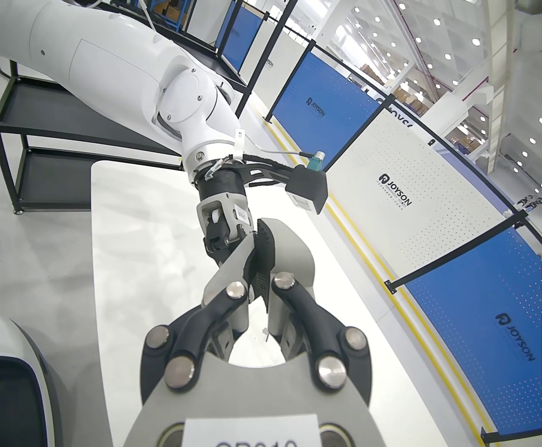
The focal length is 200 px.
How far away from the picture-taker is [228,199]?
222mm

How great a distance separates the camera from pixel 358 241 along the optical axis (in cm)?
179.0

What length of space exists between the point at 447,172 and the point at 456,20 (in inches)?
197.27

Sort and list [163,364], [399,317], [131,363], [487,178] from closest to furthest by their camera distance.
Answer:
[163,364] < [131,363] < [487,178] < [399,317]

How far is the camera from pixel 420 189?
57.67 inches

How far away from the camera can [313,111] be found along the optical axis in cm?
198.9

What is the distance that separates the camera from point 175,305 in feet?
1.02

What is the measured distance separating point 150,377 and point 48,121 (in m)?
0.92

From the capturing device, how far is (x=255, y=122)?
219.9 cm

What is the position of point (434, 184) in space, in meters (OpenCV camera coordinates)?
(1.199, -0.236, 1.411)

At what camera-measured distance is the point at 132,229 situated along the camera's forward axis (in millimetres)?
346

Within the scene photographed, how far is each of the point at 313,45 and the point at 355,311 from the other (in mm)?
2435

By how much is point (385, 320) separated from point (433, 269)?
511mm

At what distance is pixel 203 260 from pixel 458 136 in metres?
7.20

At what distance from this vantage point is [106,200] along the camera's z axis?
1.148 ft

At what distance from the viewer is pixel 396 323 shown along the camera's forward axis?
1530mm

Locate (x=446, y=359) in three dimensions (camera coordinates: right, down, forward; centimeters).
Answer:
(140.0, 109.0, 147.8)

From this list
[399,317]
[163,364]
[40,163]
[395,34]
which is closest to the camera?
[163,364]

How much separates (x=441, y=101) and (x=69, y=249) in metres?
7.00

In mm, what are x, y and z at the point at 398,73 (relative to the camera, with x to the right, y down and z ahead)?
(3622, -3954, 5315)

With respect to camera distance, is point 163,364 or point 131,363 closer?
point 163,364

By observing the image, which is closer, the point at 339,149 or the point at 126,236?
the point at 126,236

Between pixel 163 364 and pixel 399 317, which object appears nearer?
pixel 163 364
